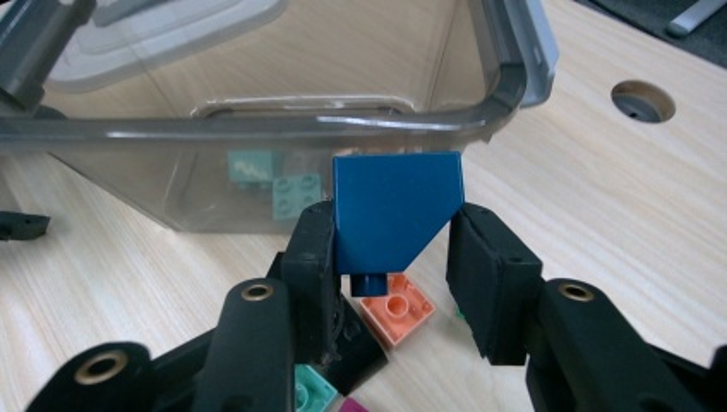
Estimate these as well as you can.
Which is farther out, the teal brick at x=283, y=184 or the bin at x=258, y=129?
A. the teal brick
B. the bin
A
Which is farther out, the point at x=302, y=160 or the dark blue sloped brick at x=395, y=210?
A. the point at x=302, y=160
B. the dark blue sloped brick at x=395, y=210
A
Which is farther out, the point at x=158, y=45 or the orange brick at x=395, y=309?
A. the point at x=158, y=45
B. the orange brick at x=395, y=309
A
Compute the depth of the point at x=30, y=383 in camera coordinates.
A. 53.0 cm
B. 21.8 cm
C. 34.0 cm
B
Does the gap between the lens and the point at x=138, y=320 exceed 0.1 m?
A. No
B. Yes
B
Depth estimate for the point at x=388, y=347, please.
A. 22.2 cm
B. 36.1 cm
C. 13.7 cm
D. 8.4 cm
A
